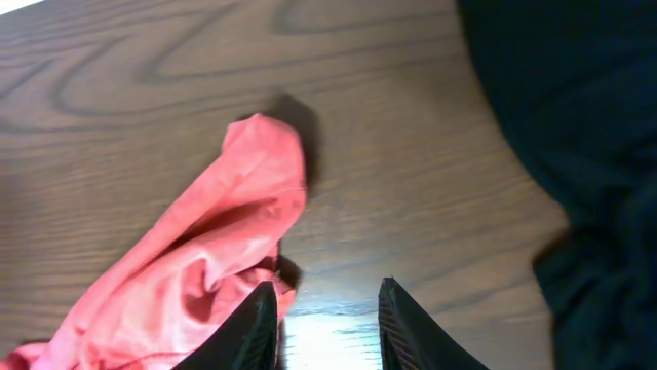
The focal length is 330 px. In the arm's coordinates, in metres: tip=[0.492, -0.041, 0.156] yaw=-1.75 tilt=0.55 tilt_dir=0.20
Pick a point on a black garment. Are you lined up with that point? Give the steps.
Black garment: at (565, 51)
Spot straight below the gripper: (373, 246)
Error right in the picture ≈ 0.134 m
Error up in the picture ≈ 0.137 m
Picture right, in the arm's axes = (cos(yaw), sin(yaw)) = (cos(-1.75), sin(-1.75)) = (-0.178, -0.984)
Picture up, in the arm's axes = (-sin(yaw), cos(yaw)) = (0.984, -0.178)
Move = error right · picture right + error up · picture up = 0.134 · (-0.178, -0.984) + 0.137 · (0.984, -0.178) = (0.111, -0.156) m
Target = tip + move = (0.492, -0.041) + (0.111, -0.156) = (0.603, -0.197) m
Length of the move = √(0.111² + (-0.156)²) = 0.191 m
Lined up (within 0.02 m)? 0.191 ≥ 0.02, so no
